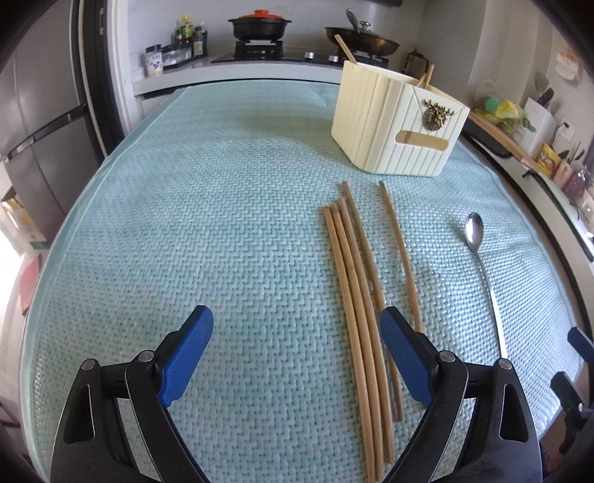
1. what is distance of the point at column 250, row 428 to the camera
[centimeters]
10.2 cm.
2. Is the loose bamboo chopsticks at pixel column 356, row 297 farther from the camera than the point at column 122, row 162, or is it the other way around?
The point at column 122, row 162.
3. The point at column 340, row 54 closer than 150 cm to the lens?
Yep.
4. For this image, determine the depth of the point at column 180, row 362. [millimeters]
74 mm.
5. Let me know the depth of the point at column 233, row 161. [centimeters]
26.0 cm.
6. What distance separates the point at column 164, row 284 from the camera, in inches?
6.1 in.
